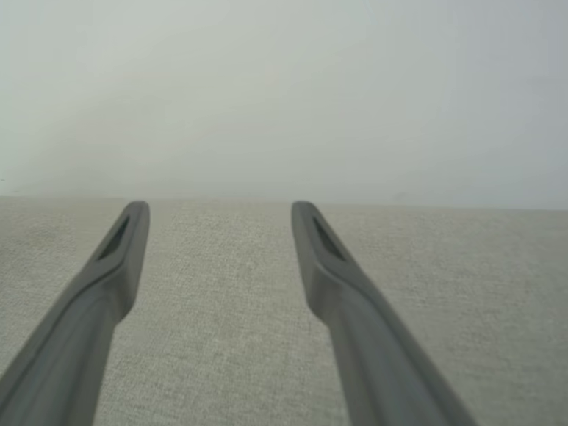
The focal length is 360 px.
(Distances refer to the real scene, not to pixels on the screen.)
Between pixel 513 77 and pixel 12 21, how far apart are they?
0.712 metres

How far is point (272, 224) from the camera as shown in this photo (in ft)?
1.085

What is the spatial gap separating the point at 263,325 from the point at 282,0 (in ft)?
1.298

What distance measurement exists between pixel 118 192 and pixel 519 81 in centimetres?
61.1

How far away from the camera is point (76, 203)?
399 millimetres

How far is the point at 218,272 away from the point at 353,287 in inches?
7.78

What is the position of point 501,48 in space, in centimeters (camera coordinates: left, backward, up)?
(-24.5, -43.6, 18.7)

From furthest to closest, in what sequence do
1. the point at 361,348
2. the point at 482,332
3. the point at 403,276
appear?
the point at 403,276 → the point at 482,332 → the point at 361,348

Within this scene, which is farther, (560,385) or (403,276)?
(403,276)

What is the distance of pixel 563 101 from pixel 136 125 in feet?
1.866

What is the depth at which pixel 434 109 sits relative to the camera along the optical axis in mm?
481

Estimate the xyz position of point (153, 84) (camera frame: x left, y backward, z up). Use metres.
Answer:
(0.197, -0.509, 0.197)

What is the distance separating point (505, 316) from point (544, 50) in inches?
13.96

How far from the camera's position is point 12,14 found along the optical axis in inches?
18.74

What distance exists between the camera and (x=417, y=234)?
0.310 m

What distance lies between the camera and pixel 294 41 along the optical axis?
457 millimetres

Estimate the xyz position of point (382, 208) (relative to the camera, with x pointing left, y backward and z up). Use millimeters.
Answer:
(-92, -361, 5)

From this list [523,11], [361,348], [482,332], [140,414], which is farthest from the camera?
[523,11]

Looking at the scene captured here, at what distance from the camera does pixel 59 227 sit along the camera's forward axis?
0.340 m

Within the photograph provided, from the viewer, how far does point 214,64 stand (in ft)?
1.586

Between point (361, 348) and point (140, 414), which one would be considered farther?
point (140, 414)

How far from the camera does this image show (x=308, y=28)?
447mm

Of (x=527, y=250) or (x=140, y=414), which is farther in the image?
(x=527, y=250)
